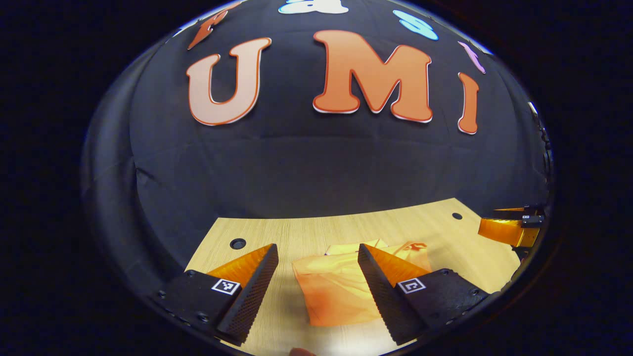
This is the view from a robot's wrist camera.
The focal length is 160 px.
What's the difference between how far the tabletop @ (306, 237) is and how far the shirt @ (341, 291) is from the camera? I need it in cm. About 21.1 centimeters.
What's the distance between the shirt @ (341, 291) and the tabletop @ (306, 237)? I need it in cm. Estimated: 25.0 centimeters.
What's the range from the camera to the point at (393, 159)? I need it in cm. Around 44.1 centimeters.
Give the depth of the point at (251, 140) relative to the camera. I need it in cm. 36.6 centimeters from the camera.
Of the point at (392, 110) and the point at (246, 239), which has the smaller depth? Looks like the point at (392, 110).
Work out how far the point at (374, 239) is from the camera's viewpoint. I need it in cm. It's roughly 48.1 centimeters from the lens.
